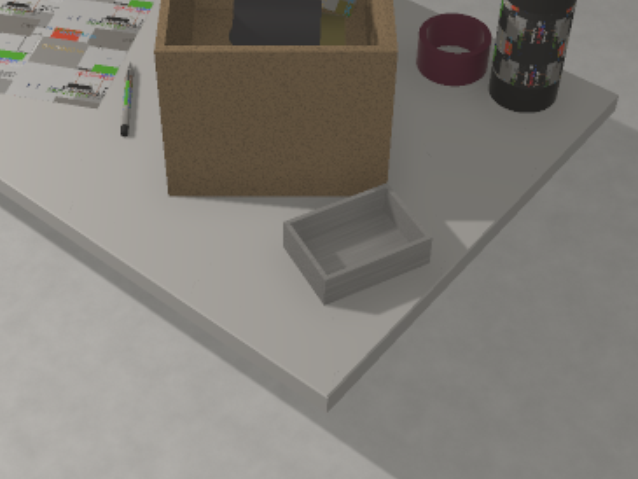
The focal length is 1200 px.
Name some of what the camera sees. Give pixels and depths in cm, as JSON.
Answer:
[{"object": "bottle", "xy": [539, 0], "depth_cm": 141.6}, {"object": "mug", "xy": [277, 16], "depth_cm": 139.7}]

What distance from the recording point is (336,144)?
1.373 meters

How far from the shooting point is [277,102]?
132.5 centimetres

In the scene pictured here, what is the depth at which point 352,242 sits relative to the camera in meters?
1.382

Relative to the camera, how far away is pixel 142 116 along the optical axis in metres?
1.528

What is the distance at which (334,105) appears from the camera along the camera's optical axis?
133.0cm

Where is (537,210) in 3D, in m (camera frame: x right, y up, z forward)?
(0.441, 0.059, 2.460)

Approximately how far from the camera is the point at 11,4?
1.686 metres

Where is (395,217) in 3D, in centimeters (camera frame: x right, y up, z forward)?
(8.8, 2.5, 139.2)

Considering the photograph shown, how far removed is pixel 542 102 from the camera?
5.037 feet

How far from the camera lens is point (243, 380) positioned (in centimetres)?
216.0

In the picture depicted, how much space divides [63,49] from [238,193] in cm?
37.5
